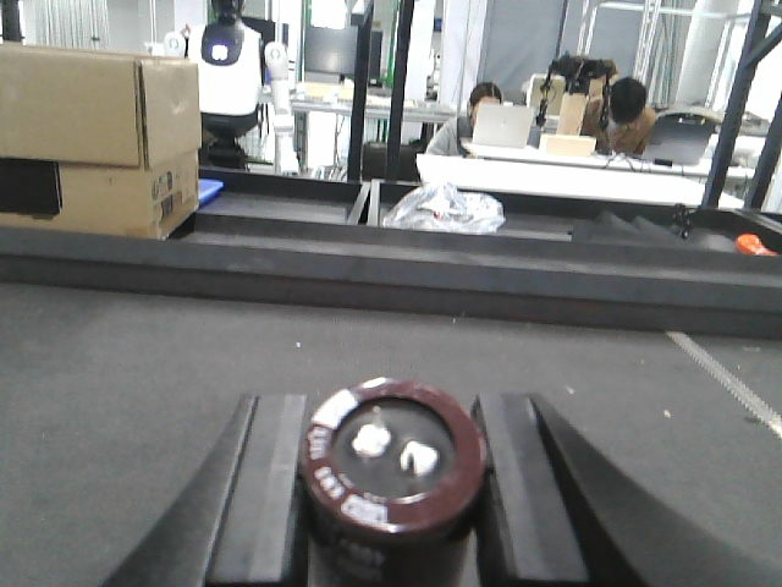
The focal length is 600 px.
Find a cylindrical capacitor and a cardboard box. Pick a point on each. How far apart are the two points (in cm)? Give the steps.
Cylindrical capacitor: at (392, 451), depth ≈ 9.8 cm
Cardboard box: at (102, 127), depth ≈ 75.4 cm
Offset across the image ≈ 41.0 cm
Depth offset = 75.4 - 9.8 = 65.6 cm
Straight-line distance = √(offset across the image² + depth offset²) = √(41.0² + 65.6²) = 77.4 cm
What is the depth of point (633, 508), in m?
0.080
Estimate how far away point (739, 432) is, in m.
0.602
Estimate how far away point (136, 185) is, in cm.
78.9
